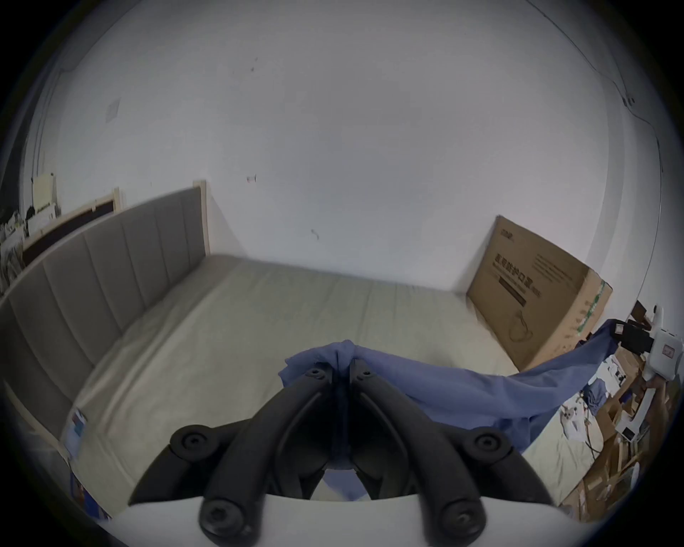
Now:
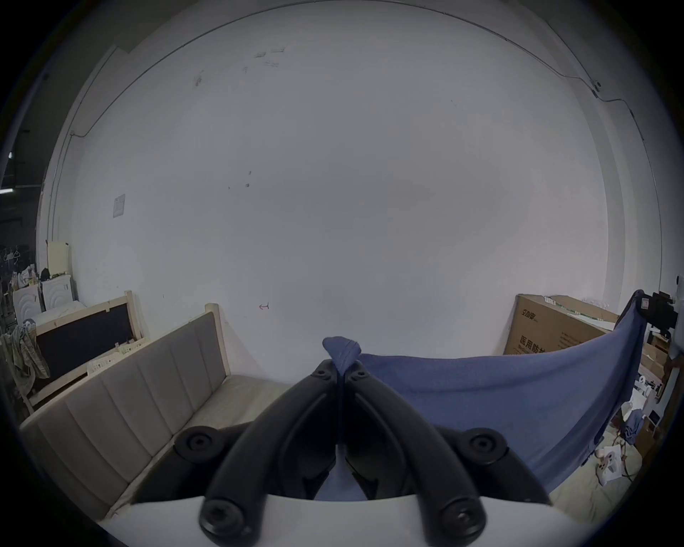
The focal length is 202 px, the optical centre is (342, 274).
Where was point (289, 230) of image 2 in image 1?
[286, 108]
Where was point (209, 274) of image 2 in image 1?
[201, 152]
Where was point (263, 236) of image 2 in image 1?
[260, 114]
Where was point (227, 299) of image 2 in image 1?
[215, 175]
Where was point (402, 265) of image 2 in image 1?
[390, 151]
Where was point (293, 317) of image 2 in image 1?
[279, 190]
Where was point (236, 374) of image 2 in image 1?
[215, 254]
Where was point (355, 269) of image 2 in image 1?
[344, 147]
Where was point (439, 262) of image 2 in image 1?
[425, 157]
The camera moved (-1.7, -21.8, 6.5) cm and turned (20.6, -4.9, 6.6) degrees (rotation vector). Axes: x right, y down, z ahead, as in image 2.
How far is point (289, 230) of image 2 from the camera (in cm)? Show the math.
In image 1: (286, 108)
Lens distortion: too large to triangulate
Depth by eye ≈ 80.9 cm
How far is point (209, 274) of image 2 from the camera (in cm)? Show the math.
In image 1: (201, 152)
Lens distortion: too large to triangulate
Depth by eye ≈ 85.7 cm
